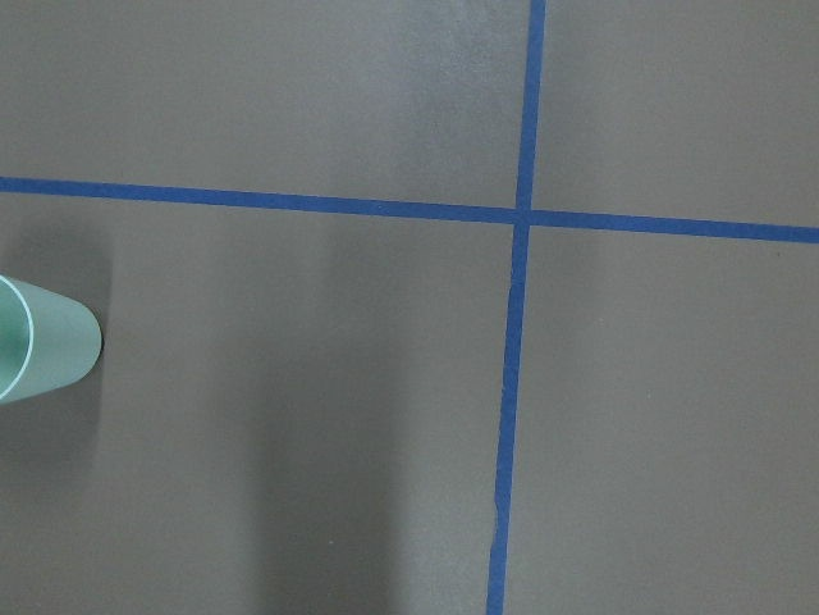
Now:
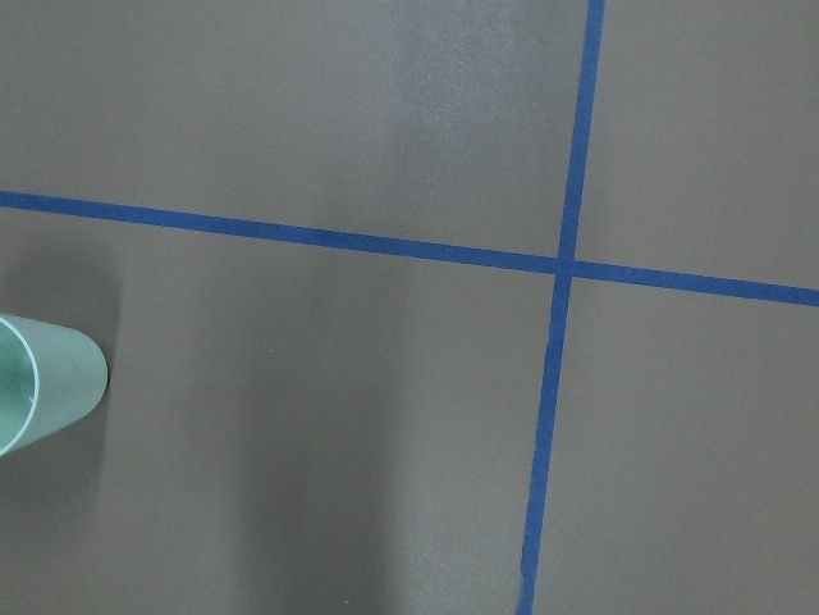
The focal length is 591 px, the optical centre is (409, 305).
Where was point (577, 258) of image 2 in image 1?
[533, 207]
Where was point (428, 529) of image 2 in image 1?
[407, 469]
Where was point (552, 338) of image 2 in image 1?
[514, 284]
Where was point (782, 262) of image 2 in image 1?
[727, 201]
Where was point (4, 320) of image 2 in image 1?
[6, 281]
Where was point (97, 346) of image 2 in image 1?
[91, 313]
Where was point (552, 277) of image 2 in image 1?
[511, 226]
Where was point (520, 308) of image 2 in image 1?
[483, 257]
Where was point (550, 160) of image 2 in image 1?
[504, 119]
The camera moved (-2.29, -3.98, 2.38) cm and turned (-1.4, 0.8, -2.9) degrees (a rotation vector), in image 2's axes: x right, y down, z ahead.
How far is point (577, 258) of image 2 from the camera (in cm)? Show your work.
Same point in image 1: (533, 207)
Lens distortion: small
Without the rotation = (533, 207) rotated by (1.4, -0.8, 2.9) degrees = (530, 199)
Parallax in y = 199 - 258 = -59 px
Pixels from centre = 199 - 305 = -106 px
Depth = (focal length × move down - pixels from centre × move ahead) / parallax = (591 × (-3.98) - (-106) × 2.38) / (-59) = (-2352.18 - (-252.28)) / (-59) = -2099.9 / (-59) = 35.6 cm
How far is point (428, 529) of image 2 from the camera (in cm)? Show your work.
Same point in image 1: (407, 469)
Lens distortion: small
Without the rotation = (407, 469) rotated by (1.4, -0.8, 2.9) degrees = (391, 453)
Parallax in y = 453 - 529 = -76 px
Pixels from centre = 453 - 305 = 148 px
Depth = (focal length × move down - pixels from centre × move ahead) / parallax = (591 × (-3.98) - 148 × 2.38) / (-76) = (-2352.18 - 352.24) / (-76) = -2704.42 / (-76) = 35.6 cm
